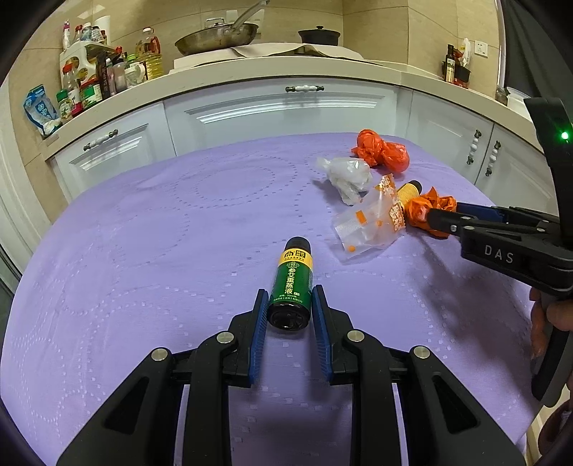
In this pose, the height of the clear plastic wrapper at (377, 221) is forty-four millimetres.
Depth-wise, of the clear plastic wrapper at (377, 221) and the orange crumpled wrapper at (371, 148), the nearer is the clear plastic wrapper.
